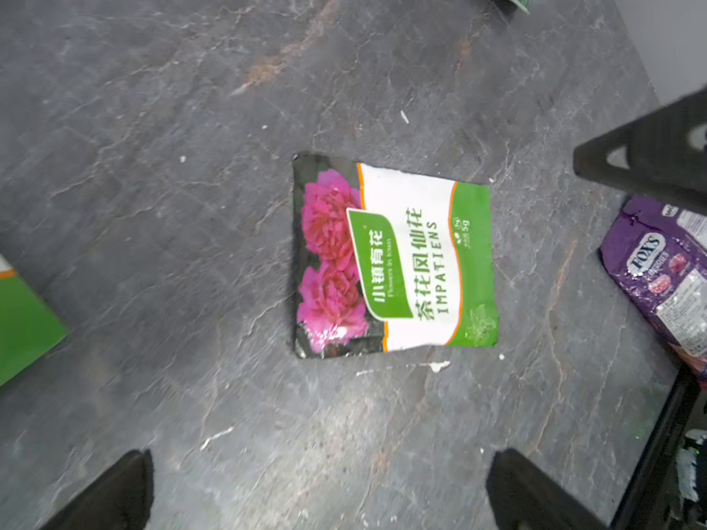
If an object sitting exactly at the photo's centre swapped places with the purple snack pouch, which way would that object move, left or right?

Right.

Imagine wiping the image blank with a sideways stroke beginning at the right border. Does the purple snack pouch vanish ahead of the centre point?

Yes.

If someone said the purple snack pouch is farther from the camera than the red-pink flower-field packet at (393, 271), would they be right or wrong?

Right.

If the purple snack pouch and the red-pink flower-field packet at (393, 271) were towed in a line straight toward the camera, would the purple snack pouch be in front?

No.

